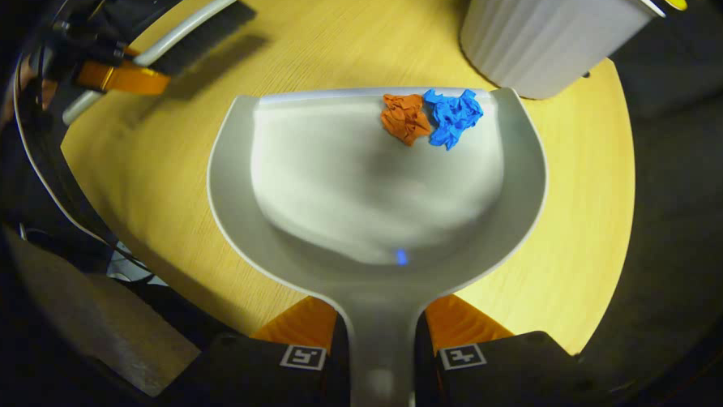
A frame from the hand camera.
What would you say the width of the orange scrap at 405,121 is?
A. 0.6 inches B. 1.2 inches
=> B. 1.2 inches
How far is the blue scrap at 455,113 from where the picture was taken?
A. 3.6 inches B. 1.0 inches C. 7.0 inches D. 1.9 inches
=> C. 7.0 inches
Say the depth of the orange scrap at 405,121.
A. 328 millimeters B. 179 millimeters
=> B. 179 millimeters
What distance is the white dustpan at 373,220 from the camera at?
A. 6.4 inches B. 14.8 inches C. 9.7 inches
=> A. 6.4 inches
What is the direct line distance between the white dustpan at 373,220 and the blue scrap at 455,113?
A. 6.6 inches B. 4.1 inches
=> B. 4.1 inches
